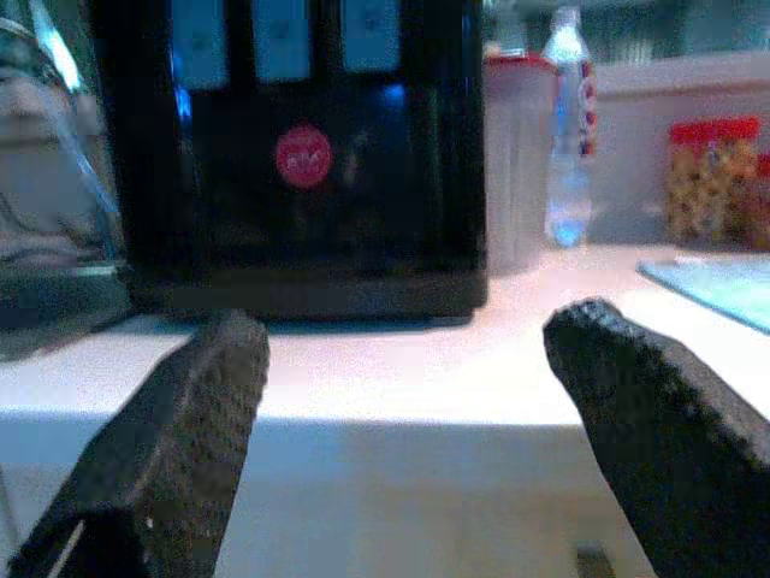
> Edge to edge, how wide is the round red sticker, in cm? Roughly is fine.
Approximately 4 cm.
